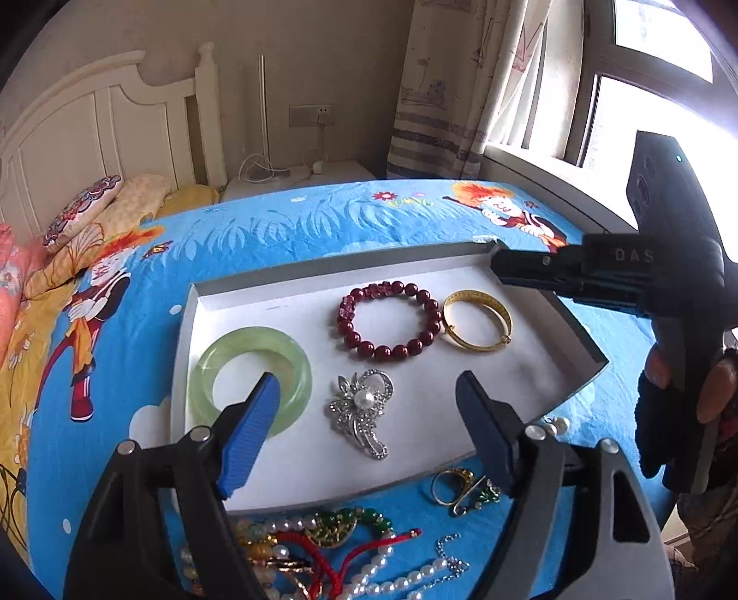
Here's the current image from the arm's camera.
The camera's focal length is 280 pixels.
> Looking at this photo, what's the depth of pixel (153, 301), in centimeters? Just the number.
22
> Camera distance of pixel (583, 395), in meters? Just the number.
0.17
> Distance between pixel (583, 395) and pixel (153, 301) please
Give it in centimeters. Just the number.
39
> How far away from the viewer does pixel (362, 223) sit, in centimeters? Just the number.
34
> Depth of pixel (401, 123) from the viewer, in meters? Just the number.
0.77
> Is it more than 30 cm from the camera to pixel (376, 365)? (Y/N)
N.
